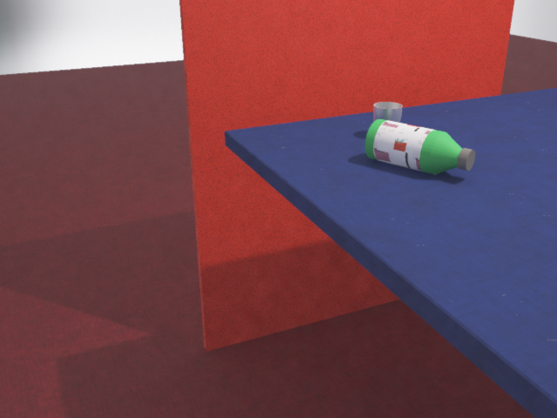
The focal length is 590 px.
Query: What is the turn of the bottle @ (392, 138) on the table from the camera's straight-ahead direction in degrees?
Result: ~49°
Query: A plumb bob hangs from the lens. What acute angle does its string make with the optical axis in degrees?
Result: ~66°
